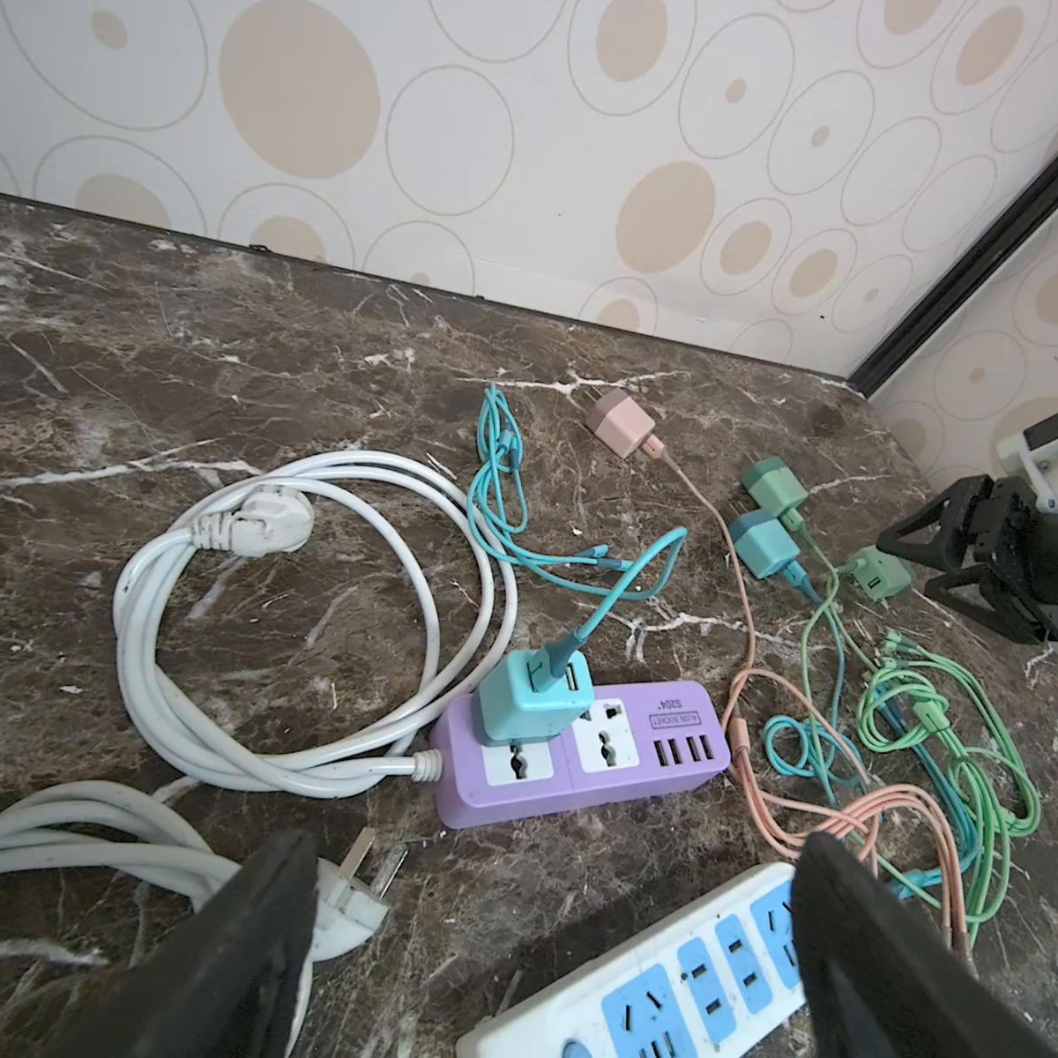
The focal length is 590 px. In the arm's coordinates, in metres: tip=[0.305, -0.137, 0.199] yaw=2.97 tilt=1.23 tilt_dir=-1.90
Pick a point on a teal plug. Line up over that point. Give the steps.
Teal plug: at (533, 697)
Where the gripper would land: (343, 1005)
Offset right in the picture ≈ 0.044 m
Offset up in the picture ≈ 0.091 m
Picture right, in the arm's axes = (cos(yaw), sin(yaw)) = (cos(2.97), sin(2.97)) = (-0.985, 0.171)
Picture up, in the arm's axes = (-sin(yaw), cos(yaw)) = (-0.171, -0.985)
Move = offset right × picture right + offset up × picture up = 0.044 × (-0.985, 0.171) + 0.091 × (-0.171, -0.985) = (-0.059, -0.082) m
Goal = tip + move = (0.305, -0.137) + (-0.059, -0.082) = (0.246, -0.219) m
Distance to move = √((-0.059)² + (-0.082)²) = 0.101 m
Lined up to begin with (within 0.02 m)? 0.101 ≥ 0.02, so no
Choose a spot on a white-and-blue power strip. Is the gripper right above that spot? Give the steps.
White-and-blue power strip: at (666, 979)
Where the gripper would land: (343, 1005)
Offset right in the picture ≈ 0.127 m
Offset up in the picture ≈ 0.009 m
Picture right, in the arm's axes = (cos(yaw), sin(yaw)) = (cos(2.97), sin(2.97)) = (-0.985, 0.171)
Picture up, in the arm's axes = (-sin(yaw), cos(yaw)) = (-0.171, -0.985)
Move = offset right × picture right + offset up × picture up = 0.127 × (-0.985, 0.171) + 0.009 × (-0.171, -0.985) = (-0.127, 0.013) m
Goal = tip + move = (0.305, -0.137) + (-0.127, 0.013) = (0.178, -0.124) m
Distance to move = √((-0.127)² + 0.013²) = 0.128 m
Lined up (within 0.02 m)? 0.128 ≥ 0.02, so no
